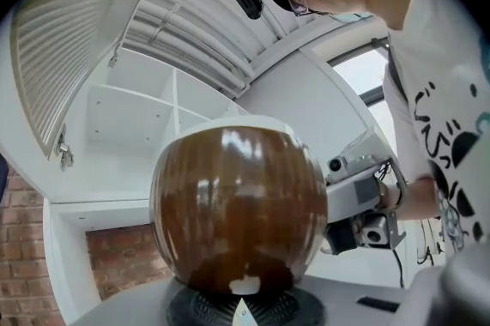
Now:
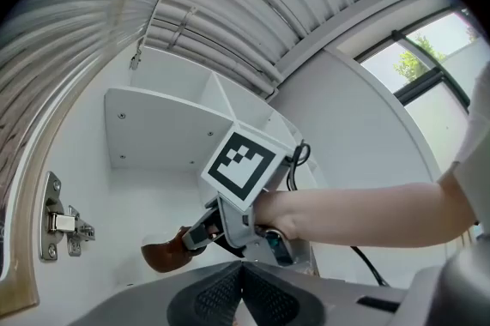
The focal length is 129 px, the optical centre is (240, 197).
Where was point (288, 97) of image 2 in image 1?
[259, 93]
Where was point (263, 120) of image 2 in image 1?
[221, 110]
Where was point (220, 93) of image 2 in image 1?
[173, 87]
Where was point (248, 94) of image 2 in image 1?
[206, 87]
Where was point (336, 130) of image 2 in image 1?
[297, 124]
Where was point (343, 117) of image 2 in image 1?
[305, 113]
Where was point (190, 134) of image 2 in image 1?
[144, 116]
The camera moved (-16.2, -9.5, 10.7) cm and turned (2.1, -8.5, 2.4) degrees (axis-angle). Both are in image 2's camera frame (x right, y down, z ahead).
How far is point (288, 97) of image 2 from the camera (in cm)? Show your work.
In image 1: (259, 93)
Lens distortion: too large to triangulate
Estimated depth ≈ 115.3 cm
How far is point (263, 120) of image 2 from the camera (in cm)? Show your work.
In image 1: (221, 110)
Lens distortion: too large to triangulate
Estimated depth ≈ 69.6 cm
